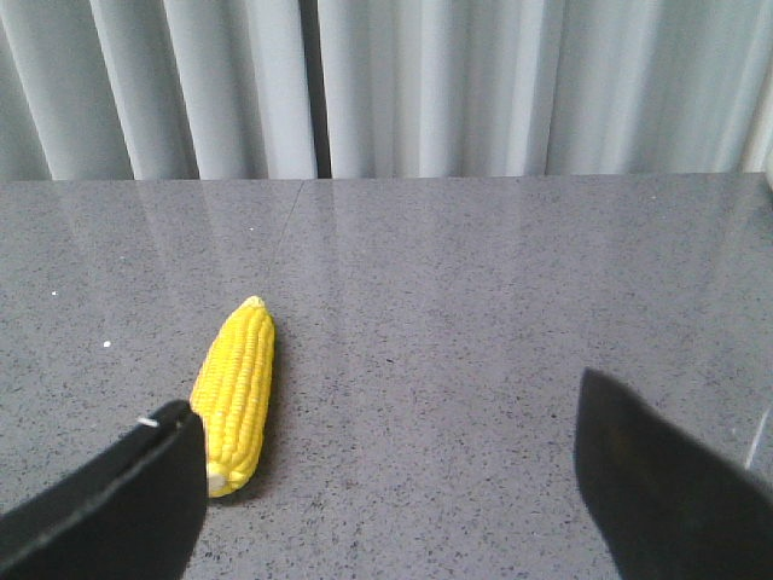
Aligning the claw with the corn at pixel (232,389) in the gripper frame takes 10 cm left and 13 cm down.
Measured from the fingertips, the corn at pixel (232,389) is 27 cm away.
